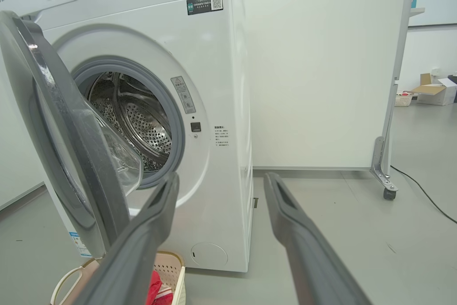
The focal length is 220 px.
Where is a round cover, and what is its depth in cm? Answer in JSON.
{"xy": [209, 254], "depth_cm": 57.0}
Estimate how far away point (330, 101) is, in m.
0.842
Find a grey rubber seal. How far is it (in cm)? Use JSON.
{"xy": [178, 132], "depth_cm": 46.1}
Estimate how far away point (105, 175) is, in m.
0.242
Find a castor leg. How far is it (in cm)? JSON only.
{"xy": [385, 180], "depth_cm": 84.1}
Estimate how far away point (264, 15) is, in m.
0.765
